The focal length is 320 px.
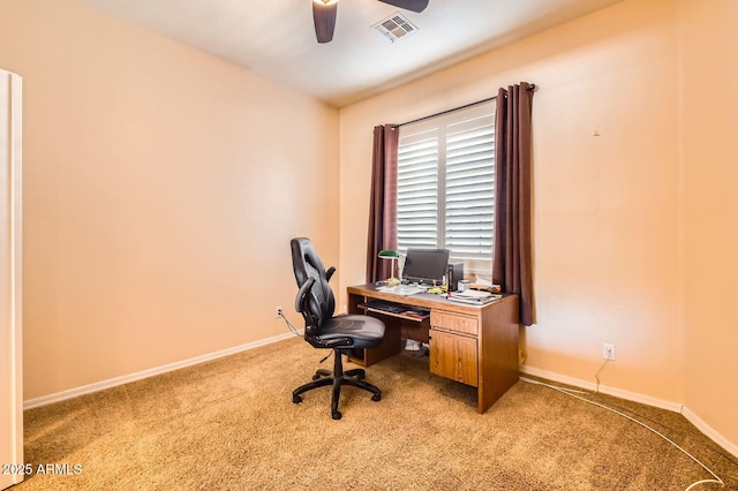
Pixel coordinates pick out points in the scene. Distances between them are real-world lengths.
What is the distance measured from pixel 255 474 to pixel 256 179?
101 inches

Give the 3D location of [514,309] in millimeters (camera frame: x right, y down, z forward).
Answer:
(1111, 487, 2457)

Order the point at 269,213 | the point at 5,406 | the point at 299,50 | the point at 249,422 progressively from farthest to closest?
the point at 269,213 → the point at 299,50 → the point at 249,422 → the point at 5,406

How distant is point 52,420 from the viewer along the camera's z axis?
77.6 inches

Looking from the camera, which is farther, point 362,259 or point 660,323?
point 362,259

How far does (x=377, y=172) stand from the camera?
351cm

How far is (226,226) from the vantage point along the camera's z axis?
307 centimetres

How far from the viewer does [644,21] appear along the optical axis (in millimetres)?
2145

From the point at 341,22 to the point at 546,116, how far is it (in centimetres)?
173

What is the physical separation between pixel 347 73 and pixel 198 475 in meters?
3.33

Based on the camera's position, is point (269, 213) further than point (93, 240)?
Yes

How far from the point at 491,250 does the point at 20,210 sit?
3.00 m

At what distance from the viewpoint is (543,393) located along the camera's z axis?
230 cm

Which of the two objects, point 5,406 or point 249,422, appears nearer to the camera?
point 5,406

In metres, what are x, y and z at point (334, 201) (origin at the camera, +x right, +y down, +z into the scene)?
(-0.43, -0.56, 4.10)

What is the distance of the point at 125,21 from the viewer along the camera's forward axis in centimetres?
245

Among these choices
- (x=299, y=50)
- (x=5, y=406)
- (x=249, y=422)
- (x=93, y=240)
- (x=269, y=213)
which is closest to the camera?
(x=5, y=406)

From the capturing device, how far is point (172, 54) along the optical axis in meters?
2.71

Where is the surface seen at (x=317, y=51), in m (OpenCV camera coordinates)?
(-0.45, -1.70, 2.83)

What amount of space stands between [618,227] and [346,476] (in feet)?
7.57

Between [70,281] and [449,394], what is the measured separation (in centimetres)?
277

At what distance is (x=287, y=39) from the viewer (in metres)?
2.65

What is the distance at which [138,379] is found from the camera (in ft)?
8.28
